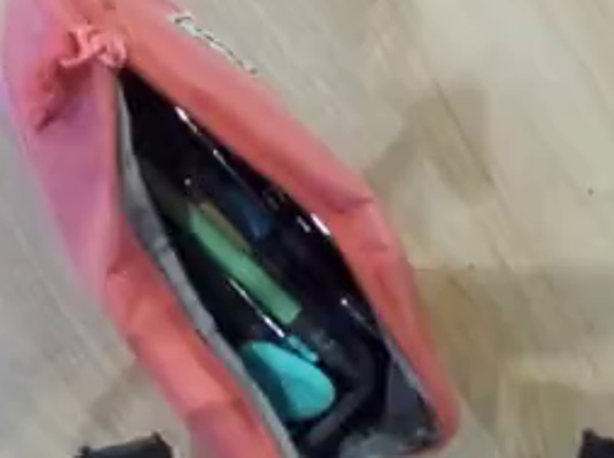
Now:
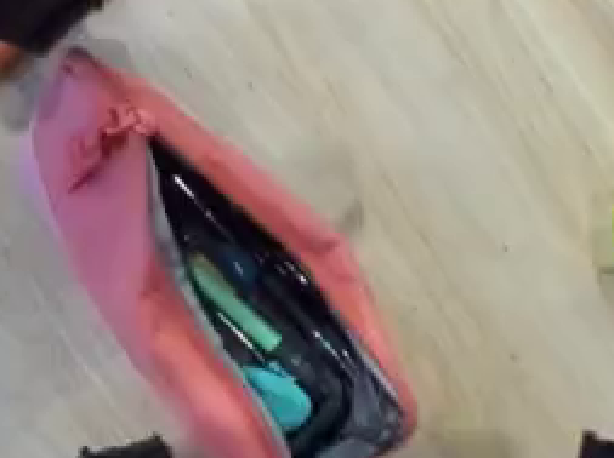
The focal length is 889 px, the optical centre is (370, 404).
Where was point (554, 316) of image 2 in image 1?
out of view
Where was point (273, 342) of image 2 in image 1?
[291, 314]
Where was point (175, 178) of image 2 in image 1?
[174, 110]
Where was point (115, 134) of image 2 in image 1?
[75, 66]
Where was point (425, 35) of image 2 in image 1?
out of view
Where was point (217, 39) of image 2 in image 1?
out of view
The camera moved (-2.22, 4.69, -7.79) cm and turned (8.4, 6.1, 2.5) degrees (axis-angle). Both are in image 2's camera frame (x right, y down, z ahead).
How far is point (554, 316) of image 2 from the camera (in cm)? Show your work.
Match in image 1: out of view, so can't triangulate
Depth ≈ 48.7 cm
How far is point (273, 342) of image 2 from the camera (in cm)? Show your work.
Match in image 1: (291, 314)
Lens distortion: small
Without the rotation = (291, 314) rotated by (-8.4, -6.1, -2.5) degrees = (194, 450)
Parallax in y = 450 - 342 = 108 px
Pixels from centre = 450 - 404 = 46 px
Depth = (focal length · move down - pixels from centre · move ahead) / parallax = (889 · 4.69 - 46 · (-7.79)) / 108 = (4169.41 - (-358.34)) / 108 = 4527.75 / 108 = 41.9 cm
